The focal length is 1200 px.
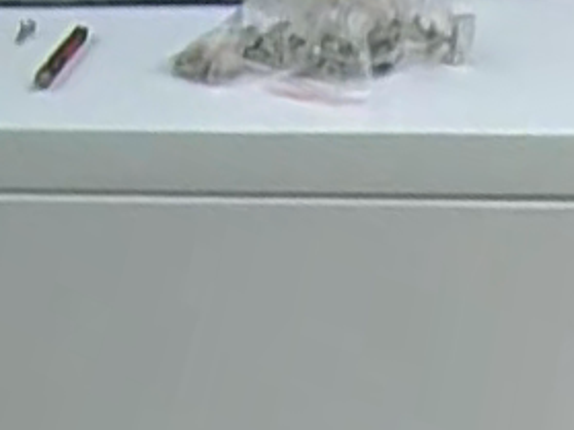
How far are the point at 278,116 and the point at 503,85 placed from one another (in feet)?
0.29

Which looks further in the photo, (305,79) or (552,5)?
(552,5)

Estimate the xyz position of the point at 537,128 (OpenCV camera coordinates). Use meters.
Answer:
(0.089, -0.031, 0.439)

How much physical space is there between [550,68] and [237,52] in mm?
120

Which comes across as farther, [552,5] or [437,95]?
[552,5]

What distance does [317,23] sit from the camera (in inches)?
18.17

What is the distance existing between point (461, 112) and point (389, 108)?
26 millimetres

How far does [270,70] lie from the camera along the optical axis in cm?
44.9

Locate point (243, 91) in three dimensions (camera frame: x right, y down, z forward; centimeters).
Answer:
(-1.6, -4.5, 43.6)

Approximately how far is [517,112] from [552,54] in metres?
0.05

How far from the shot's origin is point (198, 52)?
18.07 inches

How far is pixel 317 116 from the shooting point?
0.43 metres

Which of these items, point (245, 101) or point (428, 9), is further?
point (428, 9)

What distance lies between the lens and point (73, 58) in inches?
18.18

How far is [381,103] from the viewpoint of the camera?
43.6 centimetres

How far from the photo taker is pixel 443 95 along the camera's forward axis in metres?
0.45

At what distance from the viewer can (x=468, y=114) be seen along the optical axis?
439 millimetres

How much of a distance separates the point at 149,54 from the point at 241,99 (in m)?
0.06

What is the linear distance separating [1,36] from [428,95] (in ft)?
0.58

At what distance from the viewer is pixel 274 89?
1.437 ft

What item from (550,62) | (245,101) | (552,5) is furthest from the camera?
(552,5)

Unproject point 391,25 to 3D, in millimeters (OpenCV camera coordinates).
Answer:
(38, -69, 445)

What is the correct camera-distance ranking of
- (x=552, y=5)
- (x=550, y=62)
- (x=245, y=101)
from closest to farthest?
(x=245, y=101) → (x=550, y=62) → (x=552, y=5)
